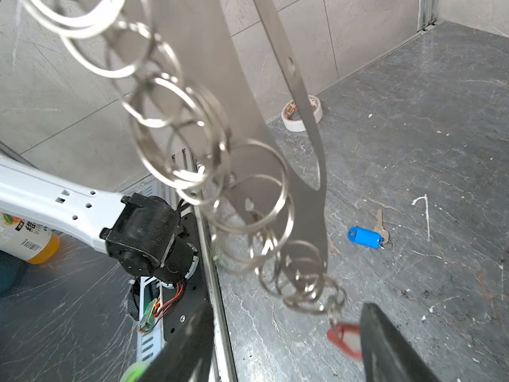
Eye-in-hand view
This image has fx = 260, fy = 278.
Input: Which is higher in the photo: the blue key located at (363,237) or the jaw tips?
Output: The blue key located at (363,237) is higher in the photo.
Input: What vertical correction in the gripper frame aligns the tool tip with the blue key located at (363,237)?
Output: It's 17.1 centimetres down.
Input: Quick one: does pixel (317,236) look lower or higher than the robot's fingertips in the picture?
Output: In the picture, pixel (317,236) appears higher than the robot's fingertips.
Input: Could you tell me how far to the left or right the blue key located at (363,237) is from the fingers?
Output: Around 11.2 centimetres to the right.
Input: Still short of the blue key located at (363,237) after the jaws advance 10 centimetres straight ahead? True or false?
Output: true
